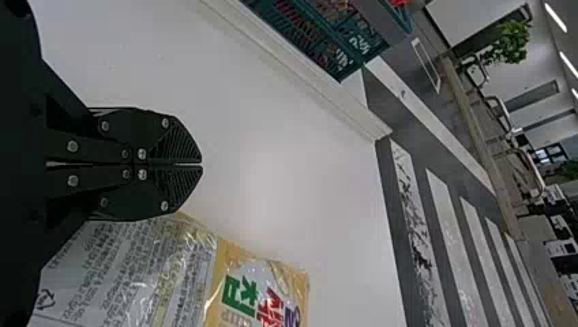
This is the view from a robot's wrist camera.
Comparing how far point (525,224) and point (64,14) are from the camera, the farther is point (525,224).
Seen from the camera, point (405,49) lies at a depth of 16.1 ft.
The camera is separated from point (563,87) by 30.1 ft.
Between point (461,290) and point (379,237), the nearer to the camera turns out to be point (379,237).
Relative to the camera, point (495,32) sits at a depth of 26.7 ft.
